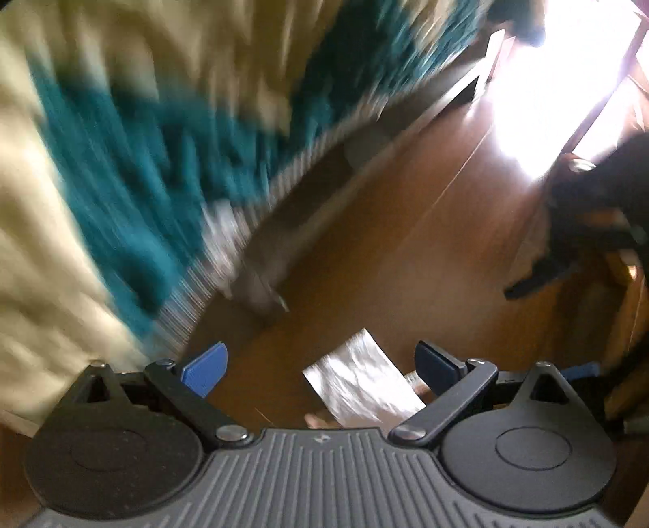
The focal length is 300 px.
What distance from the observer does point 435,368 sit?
10.6 cm

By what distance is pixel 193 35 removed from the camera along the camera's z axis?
0.085m

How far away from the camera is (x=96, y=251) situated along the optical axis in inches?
3.62

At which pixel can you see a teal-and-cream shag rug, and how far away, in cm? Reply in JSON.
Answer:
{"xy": [134, 134], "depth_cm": 9.4}

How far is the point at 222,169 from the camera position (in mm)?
150

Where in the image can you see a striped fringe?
(227, 252)

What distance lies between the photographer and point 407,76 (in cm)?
21.7

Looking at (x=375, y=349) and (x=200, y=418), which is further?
(x=375, y=349)

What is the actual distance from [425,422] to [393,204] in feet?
1.279

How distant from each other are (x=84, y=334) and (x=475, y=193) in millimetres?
490

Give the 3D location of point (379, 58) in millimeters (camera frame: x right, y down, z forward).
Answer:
(40, -145, 170)

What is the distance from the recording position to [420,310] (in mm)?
372

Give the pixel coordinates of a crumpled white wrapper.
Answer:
[360,382]

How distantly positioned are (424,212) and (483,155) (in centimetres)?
17.5

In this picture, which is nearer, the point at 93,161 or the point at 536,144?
the point at 93,161

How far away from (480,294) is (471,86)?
41.8 centimetres

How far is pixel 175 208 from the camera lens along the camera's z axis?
13.1cm

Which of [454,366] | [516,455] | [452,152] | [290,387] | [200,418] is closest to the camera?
[516,455]

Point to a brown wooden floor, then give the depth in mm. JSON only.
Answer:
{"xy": [405, 227], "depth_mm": 410}

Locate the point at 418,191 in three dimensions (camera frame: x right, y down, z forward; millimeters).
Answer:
(143, -116, 427)

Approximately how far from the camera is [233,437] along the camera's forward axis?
2.30 inches
